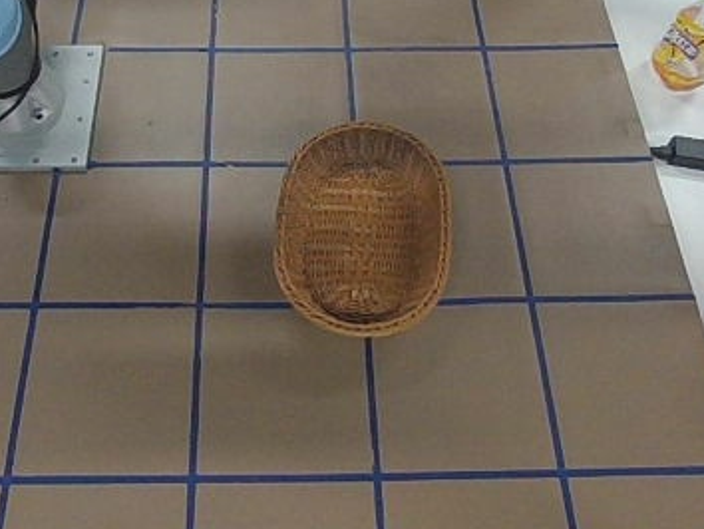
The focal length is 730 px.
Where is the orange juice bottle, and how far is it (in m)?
(699, 36), 1.243 m
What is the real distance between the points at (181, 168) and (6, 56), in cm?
30.8
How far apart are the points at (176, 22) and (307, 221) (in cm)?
48.1
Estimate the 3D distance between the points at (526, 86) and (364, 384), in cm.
59.8
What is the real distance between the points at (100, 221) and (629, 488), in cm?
82.0
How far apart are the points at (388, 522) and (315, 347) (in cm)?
24.3
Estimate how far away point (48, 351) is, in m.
1.03
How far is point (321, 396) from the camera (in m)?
1.00
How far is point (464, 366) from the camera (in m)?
1.02
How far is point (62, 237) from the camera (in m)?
1.12
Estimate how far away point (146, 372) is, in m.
1.01
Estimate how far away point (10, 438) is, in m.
0.97
